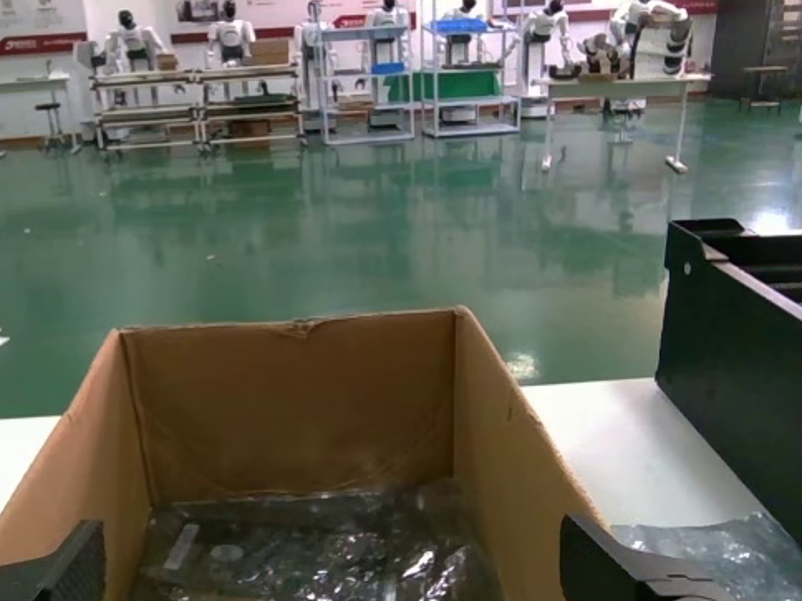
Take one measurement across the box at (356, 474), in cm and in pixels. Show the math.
Real size: about 24.7 cm
Edge pixels: (35, 460), (577, 485)
Apparent size = sqrt((577 - 35)^2 + (485 - 460)^2) = 543 px
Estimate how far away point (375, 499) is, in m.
0.470
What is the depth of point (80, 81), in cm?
626.6
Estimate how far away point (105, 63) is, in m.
6.112
